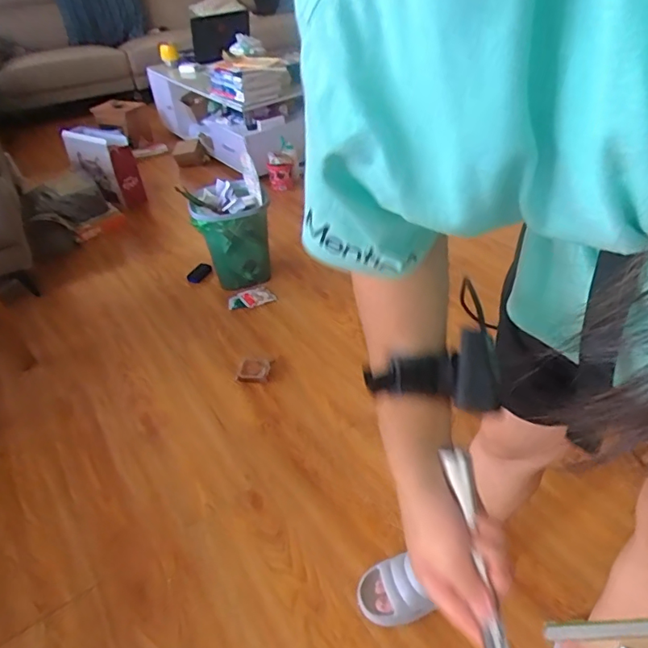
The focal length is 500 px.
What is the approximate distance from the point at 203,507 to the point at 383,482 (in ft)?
1.423

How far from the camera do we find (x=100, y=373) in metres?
1.585

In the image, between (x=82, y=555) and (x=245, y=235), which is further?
(x=245, y=235)

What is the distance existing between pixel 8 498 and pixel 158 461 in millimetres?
361

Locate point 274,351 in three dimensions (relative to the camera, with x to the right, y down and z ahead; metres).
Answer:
(-0.158, 0.086, 1.581)

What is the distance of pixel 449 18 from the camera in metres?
0.191

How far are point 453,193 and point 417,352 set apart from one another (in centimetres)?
16.1

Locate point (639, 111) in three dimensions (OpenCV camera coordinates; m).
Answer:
(0.123, -0.083, 0.193)

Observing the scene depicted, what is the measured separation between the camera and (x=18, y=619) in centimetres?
99.7

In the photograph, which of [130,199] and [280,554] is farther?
[130,199]

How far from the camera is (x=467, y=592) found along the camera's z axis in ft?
1.234

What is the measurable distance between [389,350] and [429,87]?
0.220 m

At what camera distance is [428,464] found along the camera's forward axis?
392 millimetres

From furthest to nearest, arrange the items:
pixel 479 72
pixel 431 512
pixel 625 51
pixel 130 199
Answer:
pixel 130 199, pixel 431 512, pixel 479 72, pixel 625 51

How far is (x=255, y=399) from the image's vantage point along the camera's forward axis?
1.457m

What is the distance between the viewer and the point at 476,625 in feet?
1.331

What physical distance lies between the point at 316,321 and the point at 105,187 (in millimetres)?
1420

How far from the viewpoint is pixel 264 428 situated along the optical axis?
4.452 feet

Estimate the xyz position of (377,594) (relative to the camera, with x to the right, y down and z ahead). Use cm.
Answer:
(10.3, 51.9, 95.1)

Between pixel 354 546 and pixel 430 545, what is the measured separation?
74.0cm

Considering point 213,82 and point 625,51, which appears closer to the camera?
point 625,51

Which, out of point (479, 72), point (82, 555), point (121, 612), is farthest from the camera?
point (82, 555)

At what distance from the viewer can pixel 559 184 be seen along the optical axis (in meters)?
0.263
